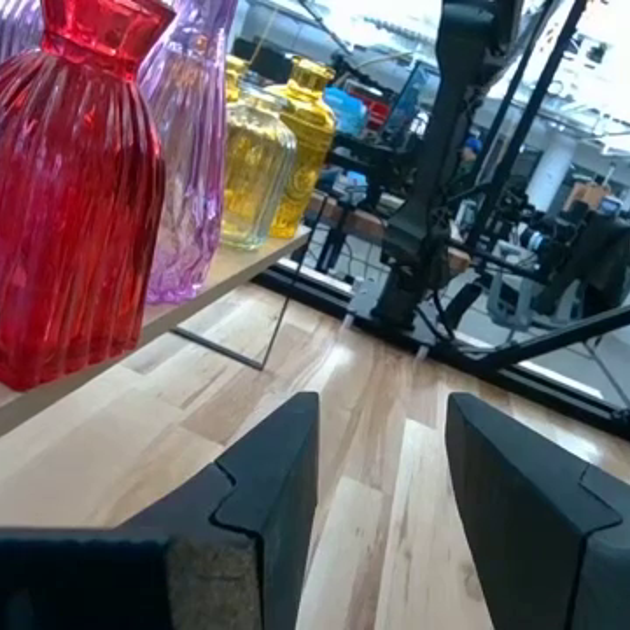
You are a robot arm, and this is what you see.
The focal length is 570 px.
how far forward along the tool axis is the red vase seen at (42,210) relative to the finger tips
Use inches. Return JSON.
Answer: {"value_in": 2.2}
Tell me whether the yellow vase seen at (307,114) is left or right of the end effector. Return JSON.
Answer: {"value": "left"}
